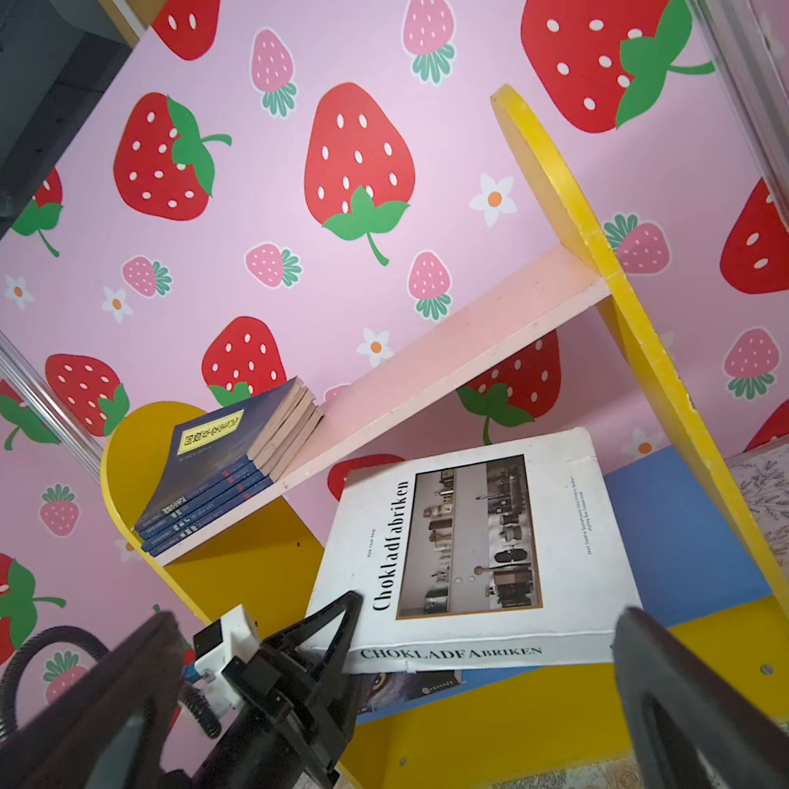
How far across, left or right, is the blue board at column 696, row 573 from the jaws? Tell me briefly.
0.257m to the right, roughly.
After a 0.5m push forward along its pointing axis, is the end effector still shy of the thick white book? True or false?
False
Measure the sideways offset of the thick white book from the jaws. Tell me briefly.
Best guess: 0.067m to the right.
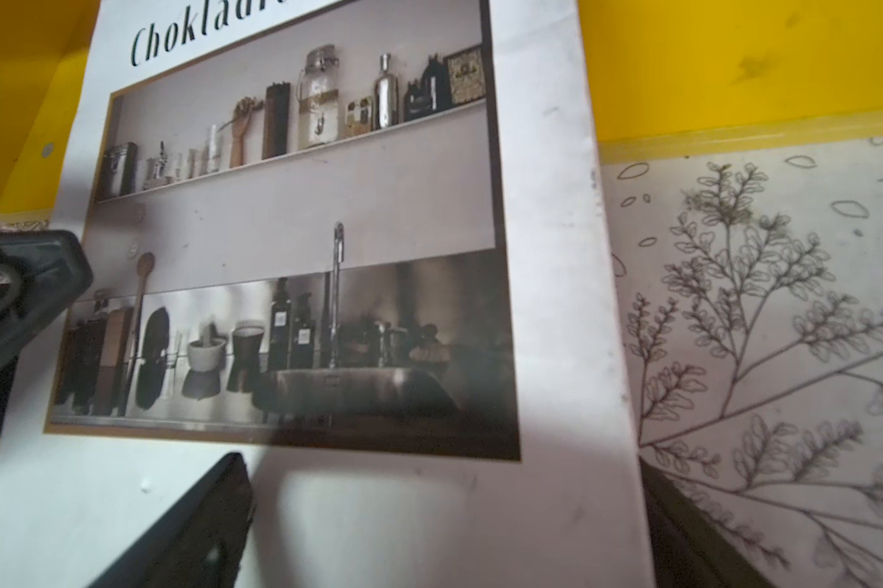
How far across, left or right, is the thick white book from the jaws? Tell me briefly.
0.024m to the left, roughly.
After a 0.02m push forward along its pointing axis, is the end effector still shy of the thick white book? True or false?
True
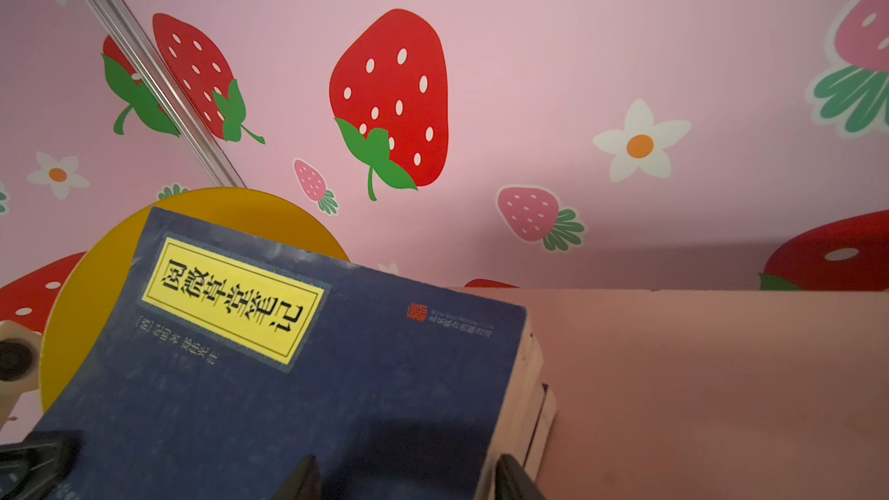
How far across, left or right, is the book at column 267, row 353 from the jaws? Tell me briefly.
0.049m to the left, roughly.
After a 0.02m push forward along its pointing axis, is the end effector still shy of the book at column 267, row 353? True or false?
True
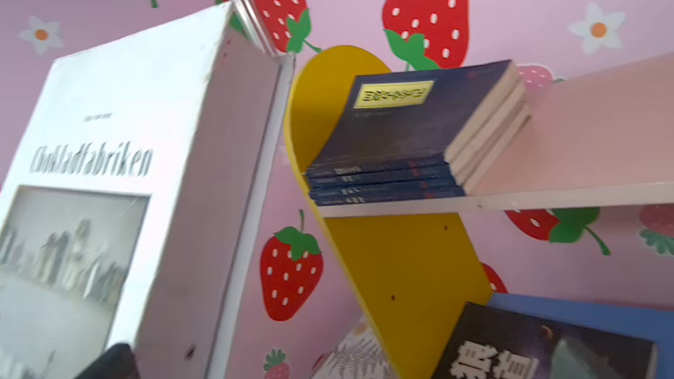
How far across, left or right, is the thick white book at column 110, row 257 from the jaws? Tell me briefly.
0.094m to the left, roughly.
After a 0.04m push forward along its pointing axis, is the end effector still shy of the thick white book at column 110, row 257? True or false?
True
